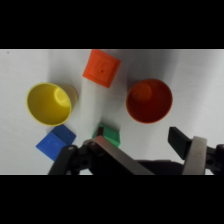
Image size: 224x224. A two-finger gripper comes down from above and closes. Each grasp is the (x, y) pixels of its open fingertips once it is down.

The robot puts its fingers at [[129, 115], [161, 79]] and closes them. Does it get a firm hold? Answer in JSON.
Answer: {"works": true}

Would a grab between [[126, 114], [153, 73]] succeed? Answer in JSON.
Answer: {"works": true}

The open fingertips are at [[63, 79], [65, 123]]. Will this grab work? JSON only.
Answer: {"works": true}

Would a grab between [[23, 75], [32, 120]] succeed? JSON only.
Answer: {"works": false, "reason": "slips"}

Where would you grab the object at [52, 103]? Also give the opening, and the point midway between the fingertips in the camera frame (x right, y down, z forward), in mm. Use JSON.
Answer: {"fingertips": [[42, 80], [68, 121]], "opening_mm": 90, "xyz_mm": [-110, -23, 236]}

